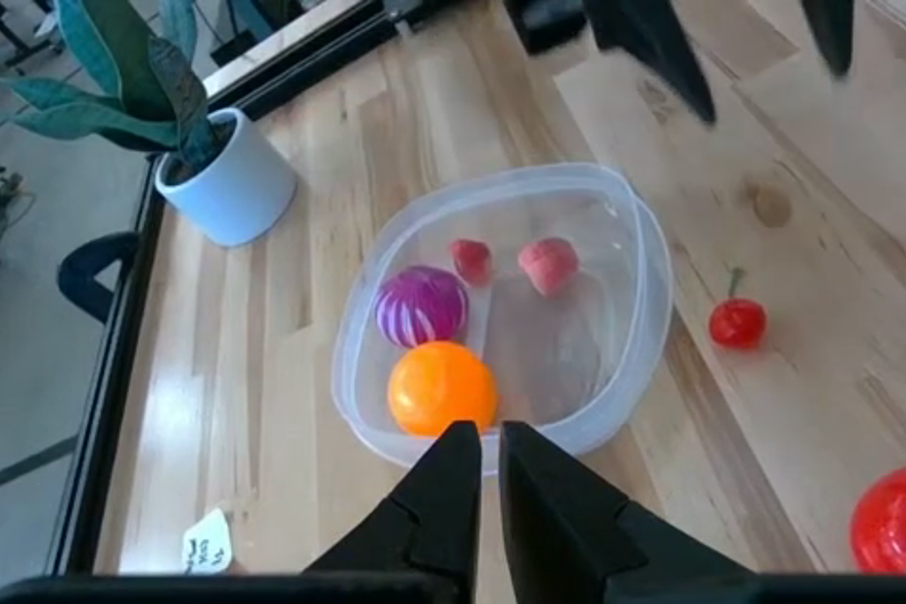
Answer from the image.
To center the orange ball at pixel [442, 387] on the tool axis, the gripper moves 11 mm left and 63 mm down.
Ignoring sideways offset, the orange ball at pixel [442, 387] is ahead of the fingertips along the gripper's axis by 173 mm.
